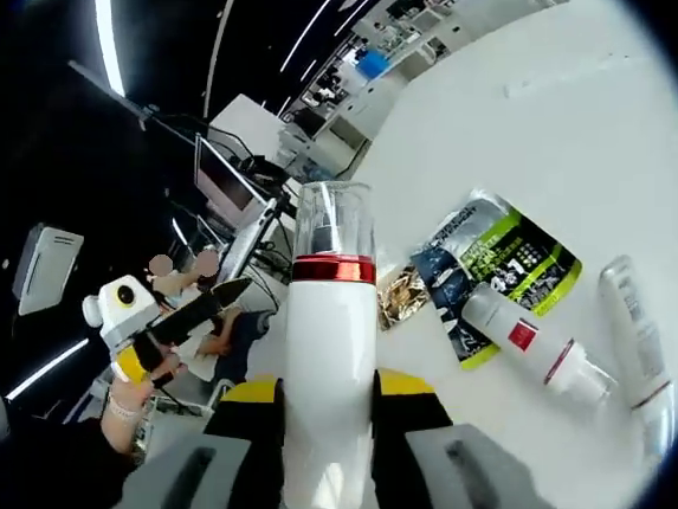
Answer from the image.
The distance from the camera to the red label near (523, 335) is 105 millimeters.
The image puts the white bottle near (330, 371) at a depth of 87 millimeters.
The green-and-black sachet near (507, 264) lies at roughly 164 millimeters from the camera.
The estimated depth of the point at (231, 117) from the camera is 3724 millimeters.
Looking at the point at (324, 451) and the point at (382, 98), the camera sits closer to the point at (324, 451).
